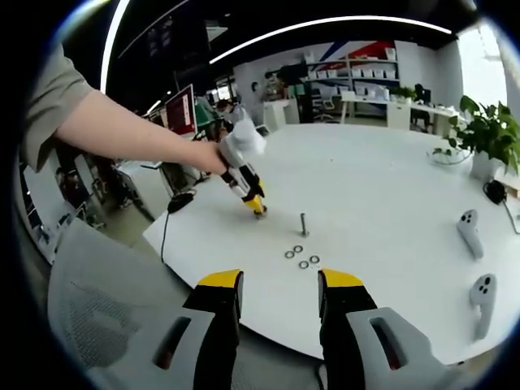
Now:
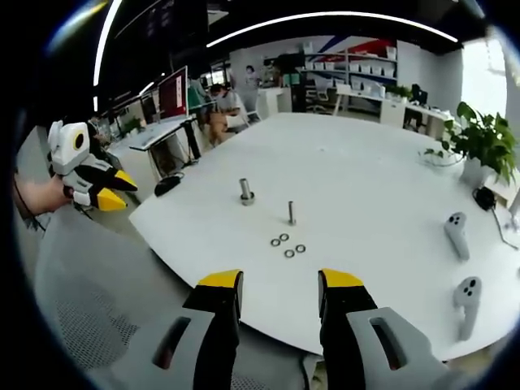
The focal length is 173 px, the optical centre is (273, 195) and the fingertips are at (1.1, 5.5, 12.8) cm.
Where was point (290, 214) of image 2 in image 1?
[303, 225]
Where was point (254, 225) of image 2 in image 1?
[267, 238]
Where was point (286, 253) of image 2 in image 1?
[300, 264]
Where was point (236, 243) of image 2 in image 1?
[249, 256]
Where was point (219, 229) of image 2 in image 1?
[233, 243]
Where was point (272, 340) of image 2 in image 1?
[284, 349]
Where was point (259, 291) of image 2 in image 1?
[273, 302]
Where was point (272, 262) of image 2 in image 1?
[286, 274]
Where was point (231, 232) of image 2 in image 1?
[245, 246]
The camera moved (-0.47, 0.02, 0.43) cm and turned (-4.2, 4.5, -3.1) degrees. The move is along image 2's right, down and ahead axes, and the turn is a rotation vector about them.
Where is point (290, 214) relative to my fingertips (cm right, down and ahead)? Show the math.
Match in image 1: (303, 225)
Lens distortion: small
Corrected for the turn = (303, 225) rotated by (4.2, -4.5, 3.1) degrees = (288, 213)
Disparity in x = 288 - 290 = -2 px, too small to triangulate
Depth by eye ≈ 33.6 cm
Right of the camera = (x - centre x) × depth / focal length = (290 - 273) × 33.6 / 173 = 3.3 cm
Down from the camera = (y - centre y) × depth / focal length = (214 - 195) × 33.6 / 173 = 3.7 cm
Offset = (right, down, depth) - fingertips = (3.3, 3.7, 33.6) - (1.1, 5.5, 12.8) = (2.2, -1.8, 20.8) cm
Between the fingers? no
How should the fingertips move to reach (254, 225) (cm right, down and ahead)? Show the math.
Match in image 1: (267, 238)
Lens distortion: small
Corrected for the turn = (267, 238) rotated by (4.2, -4.5, 3.1) degrees = (252, 224)
Disparity in x = 252 - 254 = -2 px, too small to triangulate
Depth by eye ≈ 36.1 cm
Right of the camera = (x - centre x) × depth / focal length = (254 - 273) × 36.1 / 173 = -4.0 cm
Down from the camera = (y - centre y) × depth / focal length = (225 - 195) × 36.1 / 173 = 6.3 cm
Offset = (right, down, depth) - fingertips = (-4.0, 6.3, 36.1) - (1.1, 5.5, 12.8) = (-5.1, 0.8, 23.3) cm
Between the fingers? no
